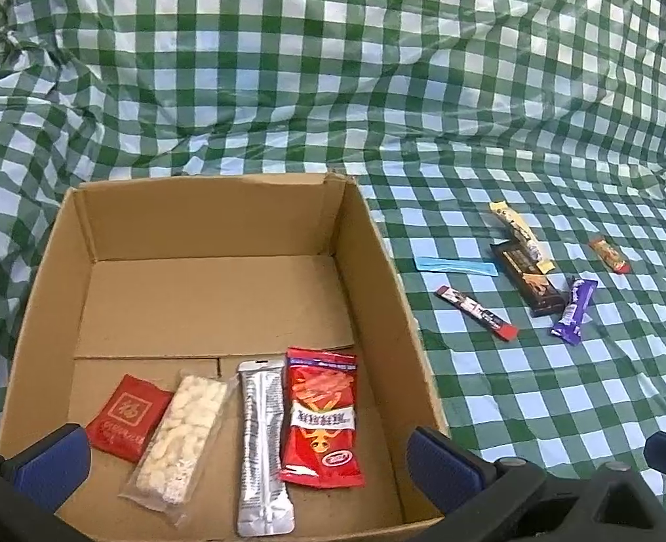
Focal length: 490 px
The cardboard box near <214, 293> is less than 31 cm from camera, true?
Nope

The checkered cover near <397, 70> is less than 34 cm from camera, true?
Nope

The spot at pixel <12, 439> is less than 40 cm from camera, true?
Yep

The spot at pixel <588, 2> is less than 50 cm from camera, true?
Nope

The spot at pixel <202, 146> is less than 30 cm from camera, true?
Nope

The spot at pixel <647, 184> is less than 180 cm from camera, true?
Yep

